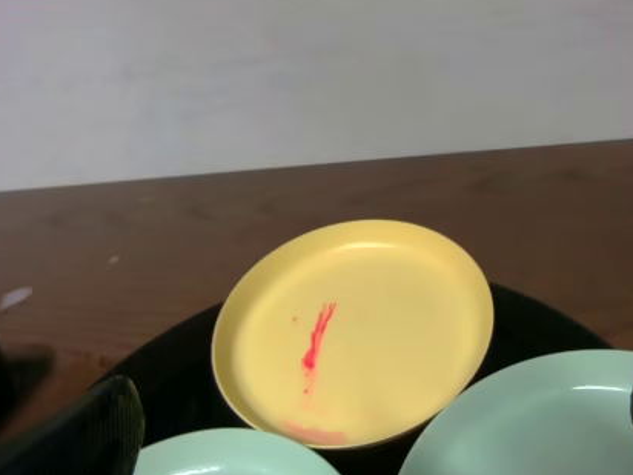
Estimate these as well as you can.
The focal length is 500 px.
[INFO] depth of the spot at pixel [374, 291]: 352 millimetres
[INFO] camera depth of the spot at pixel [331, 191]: 564 millimetres
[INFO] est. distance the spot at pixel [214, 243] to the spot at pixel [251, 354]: 202 millimetres
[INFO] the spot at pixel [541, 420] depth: 249 millimetres
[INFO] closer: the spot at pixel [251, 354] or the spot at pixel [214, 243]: the spot at pixel [251, 354]
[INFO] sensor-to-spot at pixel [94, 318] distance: 445 millimetres
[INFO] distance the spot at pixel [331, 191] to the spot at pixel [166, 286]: 204 millimetres
